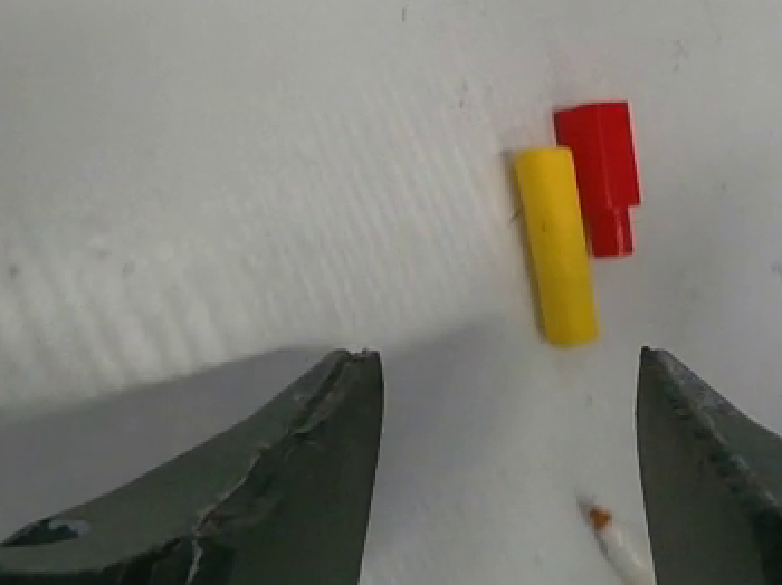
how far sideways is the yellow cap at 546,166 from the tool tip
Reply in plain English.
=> 0.7cm right.
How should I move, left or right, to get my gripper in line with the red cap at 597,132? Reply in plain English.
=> right
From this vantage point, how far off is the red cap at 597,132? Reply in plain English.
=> 18.3cm from the camera.
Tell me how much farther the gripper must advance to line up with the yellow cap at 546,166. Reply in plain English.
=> Approximately 4.6cm.
